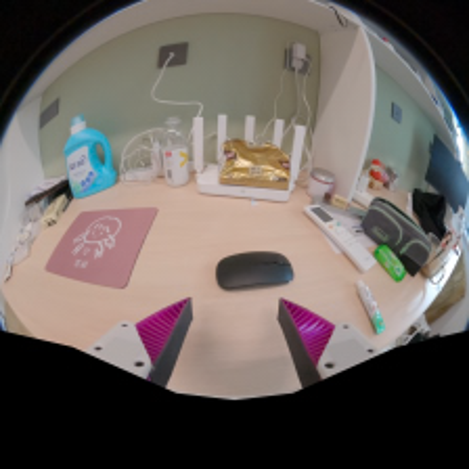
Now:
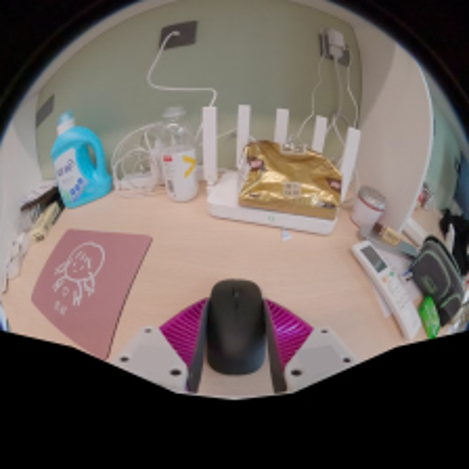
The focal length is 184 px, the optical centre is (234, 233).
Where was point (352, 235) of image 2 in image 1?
[306, 203]
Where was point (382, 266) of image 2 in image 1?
[328, 219]
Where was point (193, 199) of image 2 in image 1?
[186, 185]
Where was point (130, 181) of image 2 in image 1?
[134, 173]
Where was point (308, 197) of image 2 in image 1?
[267, 175]
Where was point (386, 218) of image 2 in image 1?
[336, 190]
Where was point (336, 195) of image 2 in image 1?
[286, 172]
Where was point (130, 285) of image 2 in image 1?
[145, 237]
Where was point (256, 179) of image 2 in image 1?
[231, 164]
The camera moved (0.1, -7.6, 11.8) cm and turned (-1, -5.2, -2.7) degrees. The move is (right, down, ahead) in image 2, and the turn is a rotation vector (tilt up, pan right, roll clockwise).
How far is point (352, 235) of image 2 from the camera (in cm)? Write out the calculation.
In image 1: (306, 203)
Lens distortion: too large to triangulate
Estimated depth ≈ 29.0 cm
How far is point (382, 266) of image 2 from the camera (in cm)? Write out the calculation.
In image 1: (328, 219)
Lens distortion: too large to triangulate
Estimated depth ≈ 20.8 cm
